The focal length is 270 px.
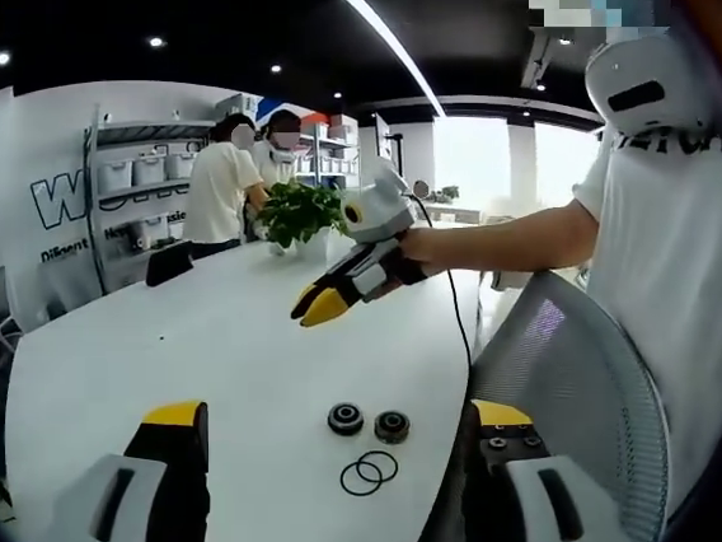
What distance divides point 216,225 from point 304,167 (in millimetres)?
2758

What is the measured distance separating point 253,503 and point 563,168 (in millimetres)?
6523

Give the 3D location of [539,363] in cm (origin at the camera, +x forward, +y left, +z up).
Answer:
(24.4, -20.6, -10.2)

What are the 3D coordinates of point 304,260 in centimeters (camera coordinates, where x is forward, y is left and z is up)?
(101.2, 21.6, 4.2)

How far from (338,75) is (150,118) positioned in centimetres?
332.2

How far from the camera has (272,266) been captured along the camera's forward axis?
953 mm

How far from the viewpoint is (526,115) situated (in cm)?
424.8

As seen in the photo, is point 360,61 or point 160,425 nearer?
point 160,425

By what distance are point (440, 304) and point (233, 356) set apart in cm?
46.8

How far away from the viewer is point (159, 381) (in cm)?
33.6

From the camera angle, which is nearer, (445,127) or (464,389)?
(464,389)

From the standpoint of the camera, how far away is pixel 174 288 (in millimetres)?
761

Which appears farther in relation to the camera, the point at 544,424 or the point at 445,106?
the point at 445,106

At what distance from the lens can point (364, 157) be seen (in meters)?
5.60

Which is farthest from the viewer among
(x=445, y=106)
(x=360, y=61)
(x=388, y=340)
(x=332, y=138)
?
(x=445, y=106)

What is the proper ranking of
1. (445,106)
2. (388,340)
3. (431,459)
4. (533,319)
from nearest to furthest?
(431,459)
(533,319)
(388,340)
(445,106)

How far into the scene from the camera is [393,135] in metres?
2.16

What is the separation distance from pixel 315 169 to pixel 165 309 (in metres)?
3.57

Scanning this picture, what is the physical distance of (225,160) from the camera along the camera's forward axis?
3.979 feet

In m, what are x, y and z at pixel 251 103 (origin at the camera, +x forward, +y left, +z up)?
(2.473, 1.227, 1.950)

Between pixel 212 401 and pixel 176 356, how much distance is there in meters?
0.17

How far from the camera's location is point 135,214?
1.87 metres

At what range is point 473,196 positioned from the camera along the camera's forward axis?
17.110ft
